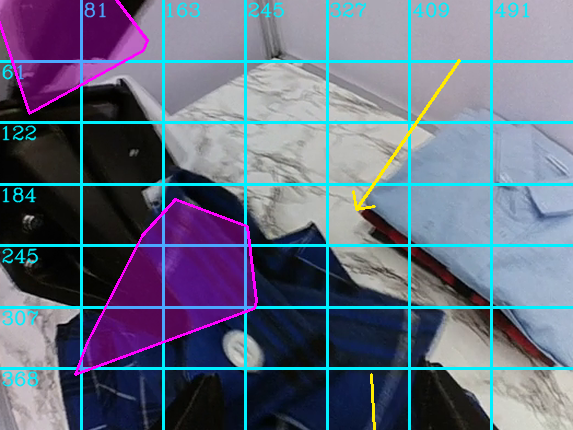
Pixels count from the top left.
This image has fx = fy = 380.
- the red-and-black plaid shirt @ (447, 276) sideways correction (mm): right by 139
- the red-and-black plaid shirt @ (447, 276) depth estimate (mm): 350
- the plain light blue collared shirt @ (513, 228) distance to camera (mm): 331
